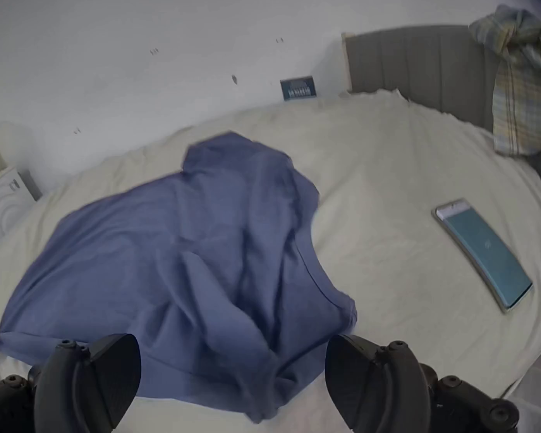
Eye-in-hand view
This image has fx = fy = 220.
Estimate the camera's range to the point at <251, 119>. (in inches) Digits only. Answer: 30.6
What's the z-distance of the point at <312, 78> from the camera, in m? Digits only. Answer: 1.022
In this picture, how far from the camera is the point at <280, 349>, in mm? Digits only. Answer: 156
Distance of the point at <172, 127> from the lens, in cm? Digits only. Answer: 105.0
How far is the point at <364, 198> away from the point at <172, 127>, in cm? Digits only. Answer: 109.6
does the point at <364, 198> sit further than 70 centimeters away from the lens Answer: no
